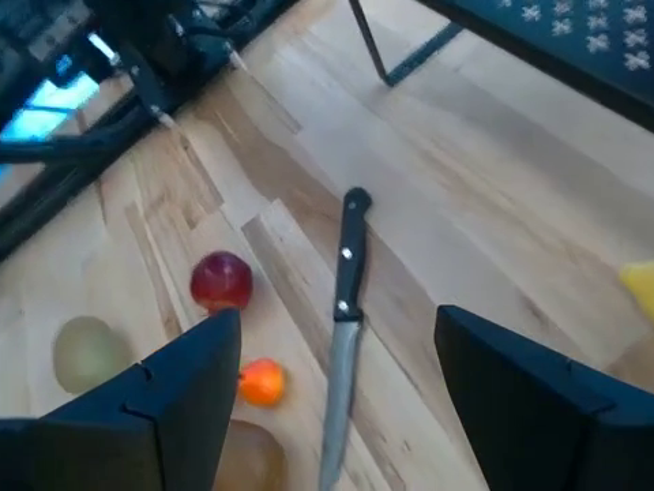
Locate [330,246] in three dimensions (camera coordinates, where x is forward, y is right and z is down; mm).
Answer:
(344, 2, 1)

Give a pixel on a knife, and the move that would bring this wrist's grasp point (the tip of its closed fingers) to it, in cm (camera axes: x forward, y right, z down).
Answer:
[339,328], offset (19.6, 0.3, 3.8)

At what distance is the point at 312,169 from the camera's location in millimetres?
387

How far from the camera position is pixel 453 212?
1.032ft

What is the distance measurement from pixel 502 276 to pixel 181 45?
0.413 meters

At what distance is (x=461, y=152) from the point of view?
1.092 ft

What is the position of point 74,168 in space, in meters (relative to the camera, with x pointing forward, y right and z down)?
(0.521, -0.307, -0.094)

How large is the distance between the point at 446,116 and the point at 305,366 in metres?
0.219

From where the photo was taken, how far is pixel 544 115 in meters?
0.318

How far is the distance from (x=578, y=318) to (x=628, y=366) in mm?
33

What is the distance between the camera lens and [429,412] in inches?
10.40

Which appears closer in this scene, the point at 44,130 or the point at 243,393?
the point at 243,393

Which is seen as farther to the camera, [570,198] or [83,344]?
[83,344]

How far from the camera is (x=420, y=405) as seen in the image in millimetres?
268

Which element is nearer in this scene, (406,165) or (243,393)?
(243,393)

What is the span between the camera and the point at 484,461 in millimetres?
86

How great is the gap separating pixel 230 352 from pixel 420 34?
1.279 ft

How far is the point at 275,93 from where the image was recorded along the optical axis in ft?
1.483
